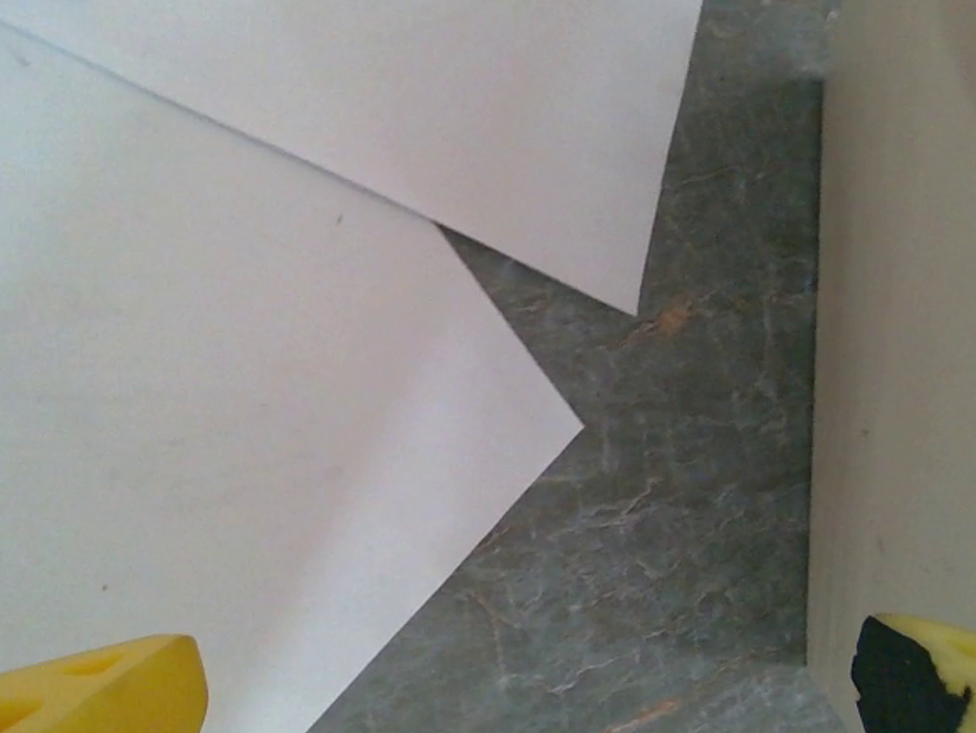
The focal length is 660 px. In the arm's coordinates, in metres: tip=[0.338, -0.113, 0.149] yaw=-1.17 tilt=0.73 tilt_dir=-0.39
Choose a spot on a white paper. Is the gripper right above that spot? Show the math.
White paper: pixel (266, 411)
Going straight down, the gripper lands at: (299, 532)
Error right in the image ≈ -0.010 m
Error up in the image ≈ 0.038 m
Image right, in the arm's axes = (cos(yaw), sin(yaw)) = (cos(-1.17), sin(-1.17)) = (0.390, -0.921)
Image up, in the arm's axes = (-sin(yaw), cos(yaw)) = (0.921, 0.390)
Move = error right × image right + error up × image up = -0.010 × (0.390, -0.921) + 0.038 × (0.921, 0.390) = (0.031, 0.024) m
New position = tip + move = (0.338, -0.113) + (0.031, 0.024) = (0.369, -0.089) m
Length of the move = √(0.031² + 0.024²) = 0.039 m
Lined up (within 0.02 m)? 0.039 ≥ 0.02, so no
